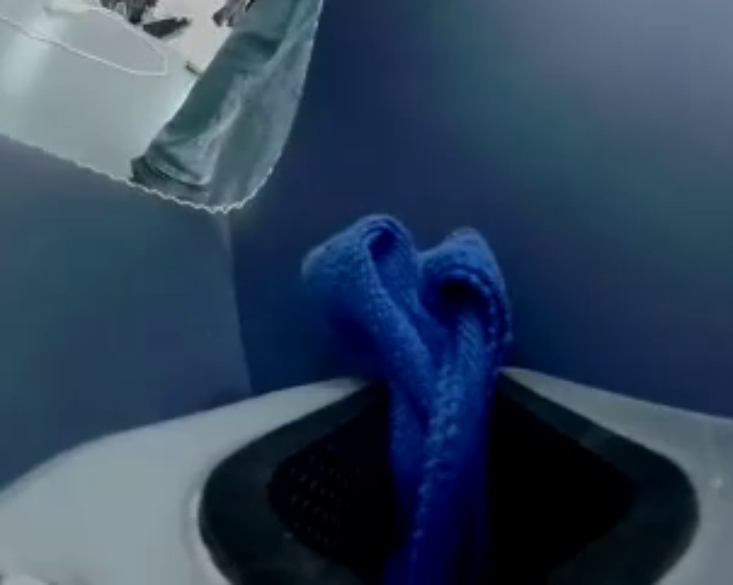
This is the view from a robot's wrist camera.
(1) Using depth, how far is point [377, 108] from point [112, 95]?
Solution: Roughly 120.6 centimeters in a straight line.
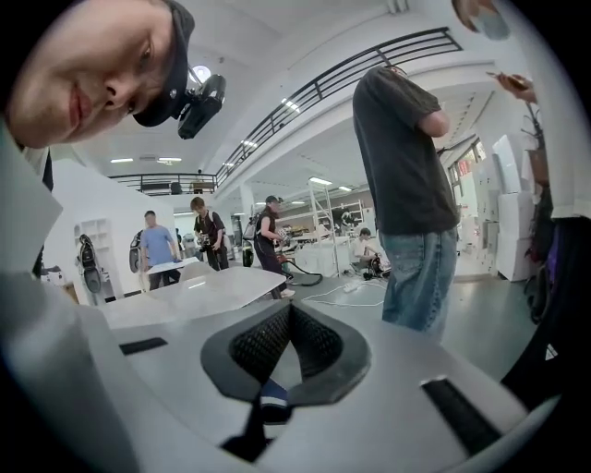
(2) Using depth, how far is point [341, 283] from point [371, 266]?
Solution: Roughly 91.1 centimeters in a straight line.
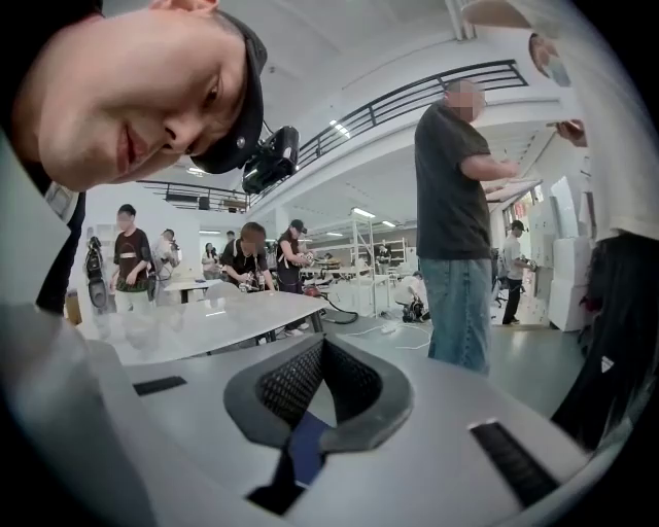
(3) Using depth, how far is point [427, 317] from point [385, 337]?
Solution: Roughly 130.6 centimeters in a straight line.
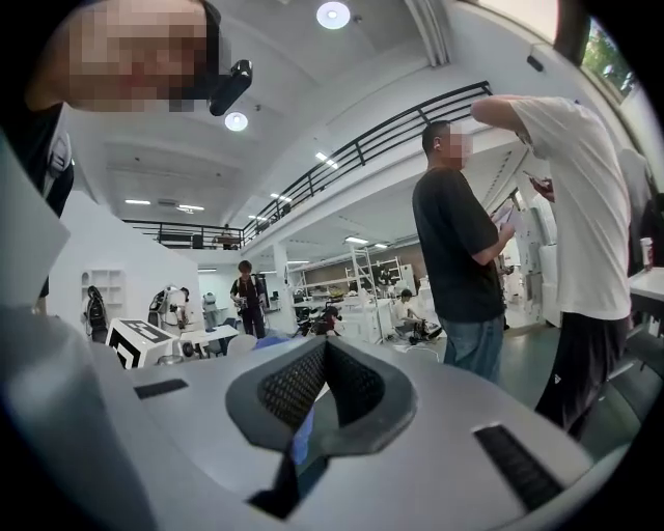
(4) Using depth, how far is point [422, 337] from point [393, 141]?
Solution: Roughly 341.8 centimeters in a straight line.
